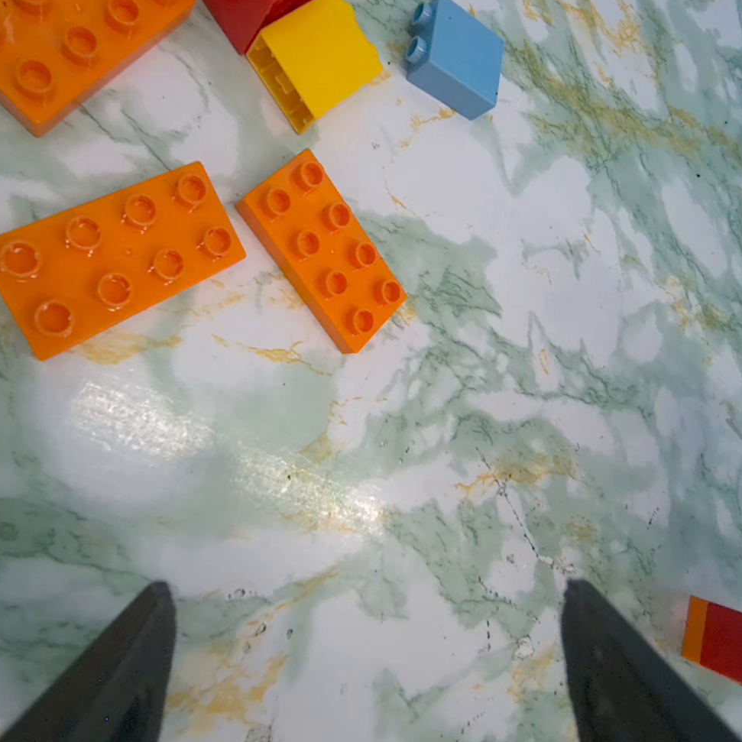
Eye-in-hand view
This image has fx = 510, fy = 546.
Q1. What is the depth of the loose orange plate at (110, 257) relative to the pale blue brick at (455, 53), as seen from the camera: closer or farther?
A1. closer

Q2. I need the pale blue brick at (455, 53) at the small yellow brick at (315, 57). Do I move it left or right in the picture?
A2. left

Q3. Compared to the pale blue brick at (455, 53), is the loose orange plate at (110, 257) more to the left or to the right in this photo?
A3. left

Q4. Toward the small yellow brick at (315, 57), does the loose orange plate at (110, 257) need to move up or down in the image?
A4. up

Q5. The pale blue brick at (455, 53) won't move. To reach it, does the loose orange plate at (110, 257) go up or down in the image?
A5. up

